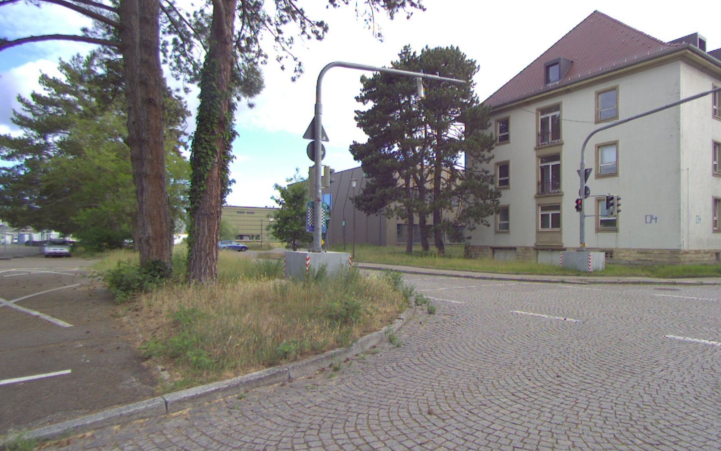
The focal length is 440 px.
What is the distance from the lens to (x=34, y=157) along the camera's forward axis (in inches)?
1429

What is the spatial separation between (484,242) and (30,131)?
4171cm

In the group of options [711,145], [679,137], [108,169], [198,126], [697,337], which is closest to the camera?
[697,337]

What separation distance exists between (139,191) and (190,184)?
1.36m

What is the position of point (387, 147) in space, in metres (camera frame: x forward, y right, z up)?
(40.43, 2.46, 6.86)

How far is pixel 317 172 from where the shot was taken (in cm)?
1248

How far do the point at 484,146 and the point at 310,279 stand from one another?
30.6 m

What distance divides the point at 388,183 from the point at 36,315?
30.6 metres

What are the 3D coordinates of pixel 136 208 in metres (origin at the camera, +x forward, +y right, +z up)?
(10.40, -5.30, 0.39)

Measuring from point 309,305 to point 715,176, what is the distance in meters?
32.4

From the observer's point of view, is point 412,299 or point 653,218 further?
point 653,218

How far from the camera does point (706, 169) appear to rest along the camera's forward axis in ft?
91.1

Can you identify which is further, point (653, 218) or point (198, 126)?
point (653, 218)

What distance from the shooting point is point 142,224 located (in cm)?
1036

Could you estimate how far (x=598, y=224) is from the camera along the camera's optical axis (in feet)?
95.6

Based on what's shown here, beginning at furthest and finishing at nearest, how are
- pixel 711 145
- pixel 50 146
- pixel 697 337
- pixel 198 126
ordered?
pixel 50 146 → pixel 711 145 → pixel 198 126 → pixel 697 337

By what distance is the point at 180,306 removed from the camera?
7.73 m

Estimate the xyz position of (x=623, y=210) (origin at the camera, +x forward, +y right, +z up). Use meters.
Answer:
(27.71, 16.69, 0.91)

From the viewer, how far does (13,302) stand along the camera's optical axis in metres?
8.59

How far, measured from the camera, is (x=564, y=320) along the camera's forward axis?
792 cm

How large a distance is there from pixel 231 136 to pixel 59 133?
3714 centimetres

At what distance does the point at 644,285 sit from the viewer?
1433 centimetres
